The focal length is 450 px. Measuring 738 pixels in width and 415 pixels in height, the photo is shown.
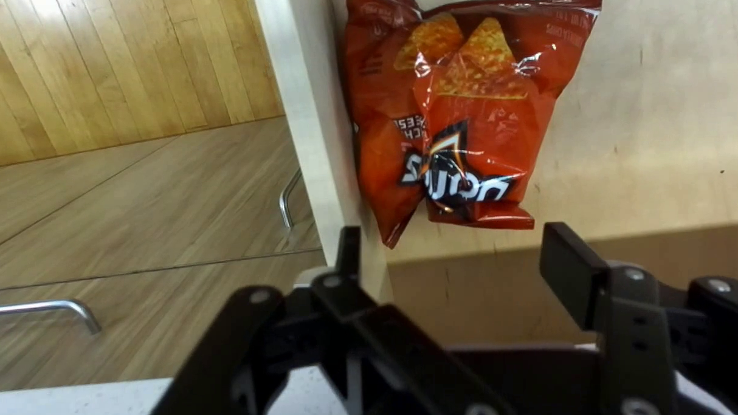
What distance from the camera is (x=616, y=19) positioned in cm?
23.8

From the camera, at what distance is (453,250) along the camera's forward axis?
30.5 cm

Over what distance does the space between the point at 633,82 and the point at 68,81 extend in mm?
1143

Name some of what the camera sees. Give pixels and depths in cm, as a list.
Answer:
- chip bag (470, 119): 19.9 cm

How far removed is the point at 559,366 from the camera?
9.2cm

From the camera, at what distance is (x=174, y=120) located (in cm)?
101.8

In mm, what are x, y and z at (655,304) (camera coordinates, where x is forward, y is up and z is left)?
(107, -23, -69)

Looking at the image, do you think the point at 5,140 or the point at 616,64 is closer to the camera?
the point at 616,64

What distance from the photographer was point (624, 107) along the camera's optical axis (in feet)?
0.834

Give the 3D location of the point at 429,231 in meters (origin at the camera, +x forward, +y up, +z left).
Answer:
(0.302, -0.016, -0.041)

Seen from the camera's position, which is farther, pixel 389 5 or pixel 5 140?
pixel 5 140

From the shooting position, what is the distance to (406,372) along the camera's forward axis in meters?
0.082

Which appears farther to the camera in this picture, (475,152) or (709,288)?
(475,152)

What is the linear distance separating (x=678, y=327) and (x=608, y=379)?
0.168 ft

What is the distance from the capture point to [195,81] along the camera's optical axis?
0.977m

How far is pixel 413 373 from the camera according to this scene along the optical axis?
0.082 meters

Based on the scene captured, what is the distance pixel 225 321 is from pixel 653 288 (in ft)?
0.357

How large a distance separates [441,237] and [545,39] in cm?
14.8
